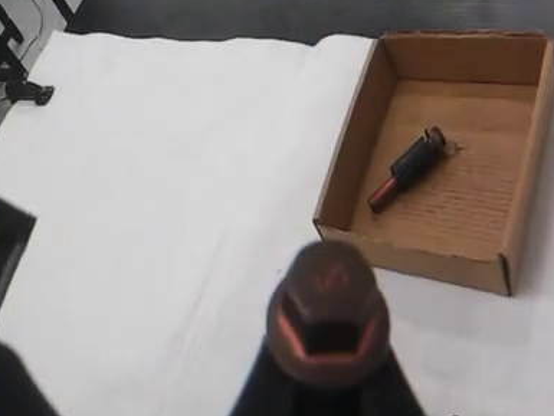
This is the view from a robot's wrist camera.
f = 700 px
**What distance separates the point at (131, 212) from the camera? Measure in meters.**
0.655

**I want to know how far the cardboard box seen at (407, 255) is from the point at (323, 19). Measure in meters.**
0.310

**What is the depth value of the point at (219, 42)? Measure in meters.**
0.744

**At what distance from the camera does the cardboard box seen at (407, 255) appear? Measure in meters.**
0.480

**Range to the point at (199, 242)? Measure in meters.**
0.599

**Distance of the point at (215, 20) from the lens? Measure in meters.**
0.772

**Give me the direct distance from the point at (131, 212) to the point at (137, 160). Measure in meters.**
0.061

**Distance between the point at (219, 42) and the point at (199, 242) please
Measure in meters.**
0.245

